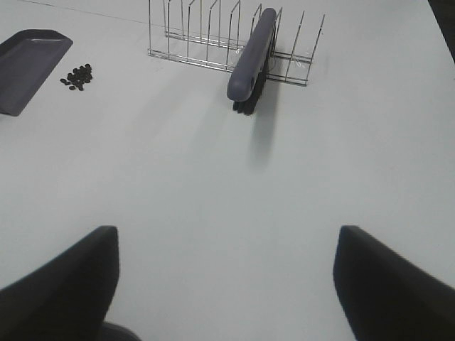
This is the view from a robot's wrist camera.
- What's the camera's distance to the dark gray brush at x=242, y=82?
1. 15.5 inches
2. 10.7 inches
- 1
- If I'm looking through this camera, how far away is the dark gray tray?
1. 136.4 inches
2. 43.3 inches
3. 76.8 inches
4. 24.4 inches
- 4
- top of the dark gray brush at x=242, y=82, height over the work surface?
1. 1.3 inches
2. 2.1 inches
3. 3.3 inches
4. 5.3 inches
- 4
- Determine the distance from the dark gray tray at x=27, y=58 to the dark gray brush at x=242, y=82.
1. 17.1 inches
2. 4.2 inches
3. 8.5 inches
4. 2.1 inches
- 1
